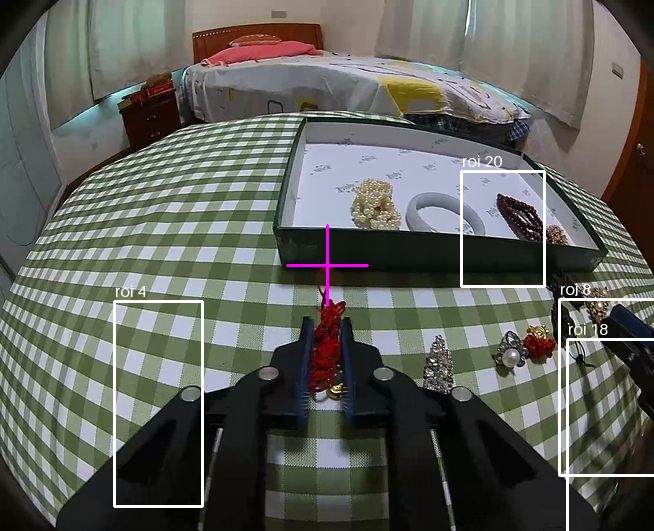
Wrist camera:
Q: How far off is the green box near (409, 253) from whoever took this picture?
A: It's 5.5 inches away.
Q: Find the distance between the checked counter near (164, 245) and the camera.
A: The camera is 6.6 inches from the checked counter near (164, 245).
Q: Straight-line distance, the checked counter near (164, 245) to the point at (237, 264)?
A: Close to 2.8 inches.
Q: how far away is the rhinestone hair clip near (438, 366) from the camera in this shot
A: Roughly 4.4 inches.
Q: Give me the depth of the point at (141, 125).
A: 49.6 inches from the camera.
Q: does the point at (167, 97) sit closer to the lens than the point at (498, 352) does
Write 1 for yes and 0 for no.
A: 0
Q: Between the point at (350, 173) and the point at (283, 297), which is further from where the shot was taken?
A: The point at (350, 173) is further away.
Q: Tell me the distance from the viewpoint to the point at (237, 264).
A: 6.2 inches or so.
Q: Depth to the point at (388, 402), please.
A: 2.6 inches.
